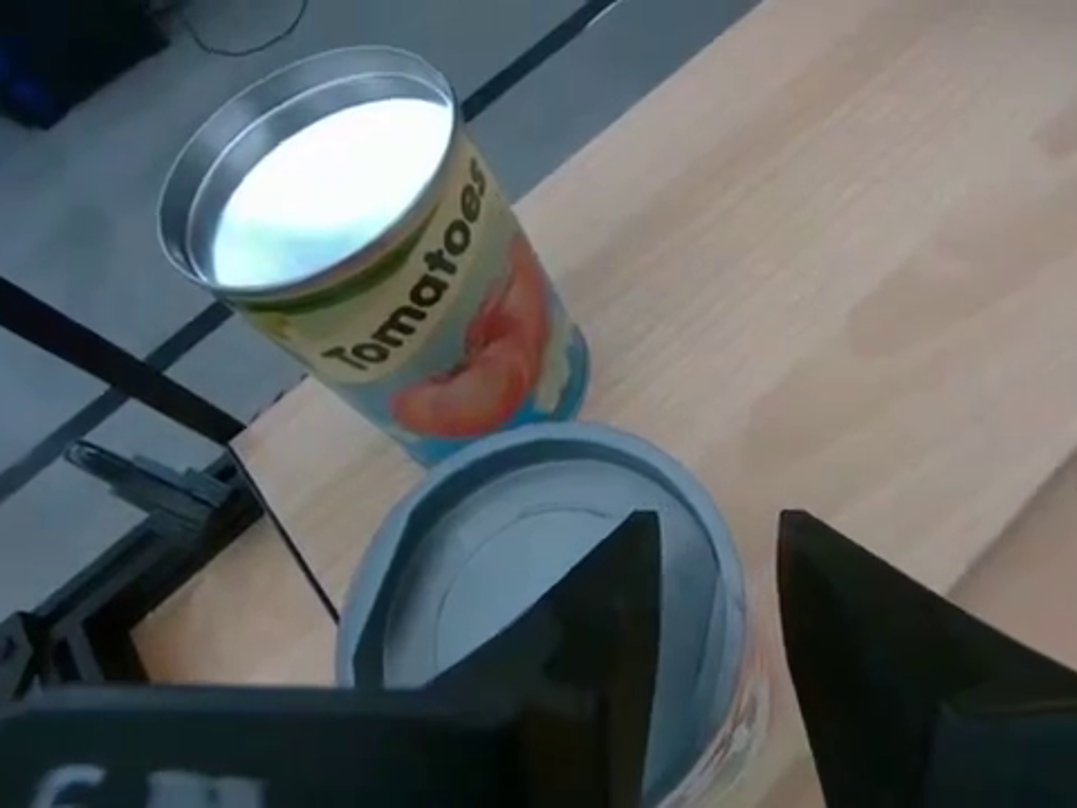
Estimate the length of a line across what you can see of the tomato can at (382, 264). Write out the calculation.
True span: about 5.9 cm
Edges: (259, 329), (506, 201)
Apparent span = sqrt((506 - 259)^2 + (329 - 201)^2) = 278 px
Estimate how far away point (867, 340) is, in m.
0.213
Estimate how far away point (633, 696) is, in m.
0.072
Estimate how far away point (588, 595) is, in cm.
7.6
